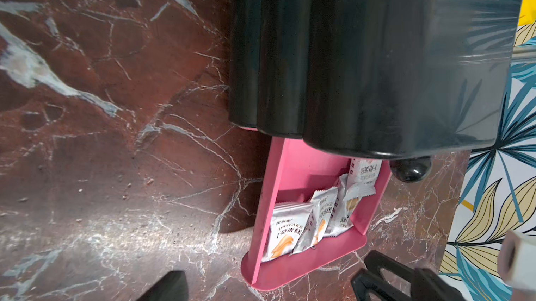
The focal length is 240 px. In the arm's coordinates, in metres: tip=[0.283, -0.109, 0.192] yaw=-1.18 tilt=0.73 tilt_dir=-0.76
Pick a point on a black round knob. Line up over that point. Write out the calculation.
Black round knob: pixel (410, 170)
Going straight down, the gripper lands at: (182, 172)
Offset right in the image: about 0.123 m
Offset up in the image: about 0.017 m
Image right, in the arm's axes = (cos(yaw), sin(yaw)) = (cos(-1.18), sin(-1.18)) = (0.381, -0.925)
Image up, in the arm's axes = (-sin(yaw), cos(yaw)) = (0.925, 0.381)
Move = offset right * image right + offset up * image up = 0.123 * (0.381, -0.925) + 0.017 * (0.925, 0.381) = (0.063, -0.107) m
Goal = tip + move = (0.283, -0.109) + (0.063, -0.107) = (0.346, -0.216) m
Length of the move = sqrt(0.063^2 + (-0.107)^2) = 0.124 m
Lined up before the move (within 0.02 m)? 0.124 >= 0.02, so no
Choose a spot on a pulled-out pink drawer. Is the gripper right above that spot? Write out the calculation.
Pulled-out pink drawer: pixel (305, 170)
Going straight down, the gripper lands at: (182, 172)
Offset right in the image: about 0.104 m
Offset up in the image: about -0.004 m
Image right, in the arm's axes = (cos(yaw), sin(yaw)) = (cos(-1.18), sin(-1.18)) = (0.381, -0.925)
Image up, in the arm's axes = (-sin(yaw), cos(yaw)) = (0.925, 0.381)
Move = offset right * image right + offset up * image up = 0.104 * (0.381, -0.925) + (-0.004) * (0.925, 0.381) = (0.036, -0.098) m
Goal = tip + move = (0.283, -0.109) + (0.036, -0.098) = (0.319, -0.207) m
Length of the move = sqrt(0.036^2 + (-0.098)^2) = 0.104 m
Lined up (within 0.02 m)? 0.104 >= 0.02, so no
